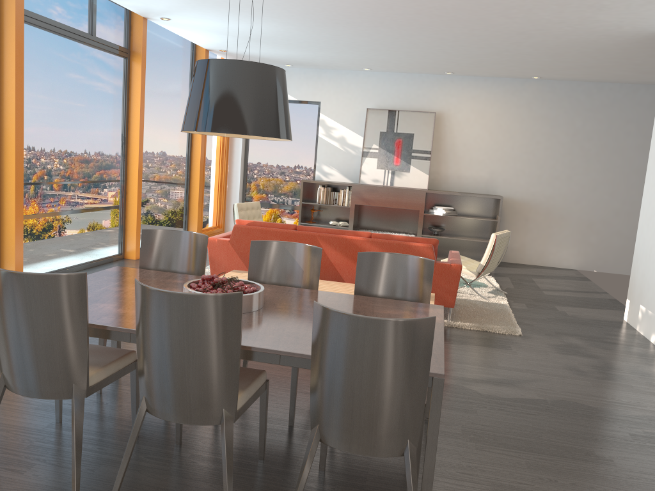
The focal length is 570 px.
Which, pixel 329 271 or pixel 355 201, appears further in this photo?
pixel 355 201

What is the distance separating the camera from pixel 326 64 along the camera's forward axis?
967cm

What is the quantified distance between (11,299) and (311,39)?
628cm

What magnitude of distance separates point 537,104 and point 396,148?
8.07ft

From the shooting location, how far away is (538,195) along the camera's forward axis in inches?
384

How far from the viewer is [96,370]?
8.55ft

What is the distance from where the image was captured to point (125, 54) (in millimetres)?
7209

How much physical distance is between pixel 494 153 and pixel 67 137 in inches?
266

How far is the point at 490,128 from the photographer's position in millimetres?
9774

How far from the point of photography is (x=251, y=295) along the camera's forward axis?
9.54ft

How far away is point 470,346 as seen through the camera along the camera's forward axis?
4994mm

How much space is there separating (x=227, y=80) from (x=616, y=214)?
872cm

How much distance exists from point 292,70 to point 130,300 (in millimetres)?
8122

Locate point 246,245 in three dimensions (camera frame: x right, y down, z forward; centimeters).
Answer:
(-83, 5, 580)

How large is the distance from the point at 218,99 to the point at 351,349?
1339 mm

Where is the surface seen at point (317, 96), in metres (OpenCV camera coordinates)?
(-0.18, -2.61, 10.30)

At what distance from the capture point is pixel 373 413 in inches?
84.8

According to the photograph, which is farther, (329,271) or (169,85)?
(169,85)

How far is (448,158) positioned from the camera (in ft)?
32.7

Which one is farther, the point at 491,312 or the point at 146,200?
the point at 146,200

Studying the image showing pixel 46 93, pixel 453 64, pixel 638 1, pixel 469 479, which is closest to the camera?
pixel 469 479

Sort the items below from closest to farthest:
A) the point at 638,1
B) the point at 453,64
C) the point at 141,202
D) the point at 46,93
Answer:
the point at 638,1, the point at 46,93, the point at 141,202, the point at 453,64

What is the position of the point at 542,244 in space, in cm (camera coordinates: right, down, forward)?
(372, 7, 984)
